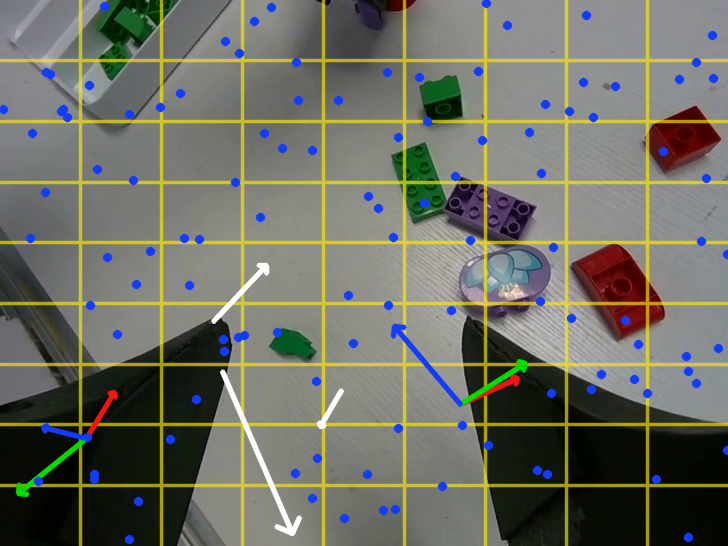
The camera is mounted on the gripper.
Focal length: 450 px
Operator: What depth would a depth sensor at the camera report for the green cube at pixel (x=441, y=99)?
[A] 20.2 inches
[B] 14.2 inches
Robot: B
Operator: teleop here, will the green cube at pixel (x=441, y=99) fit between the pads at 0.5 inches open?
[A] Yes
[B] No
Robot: B
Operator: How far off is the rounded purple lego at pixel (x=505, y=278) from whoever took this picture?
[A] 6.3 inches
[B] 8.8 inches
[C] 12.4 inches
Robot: C
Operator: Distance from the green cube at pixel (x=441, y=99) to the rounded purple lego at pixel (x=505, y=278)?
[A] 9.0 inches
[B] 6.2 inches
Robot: B
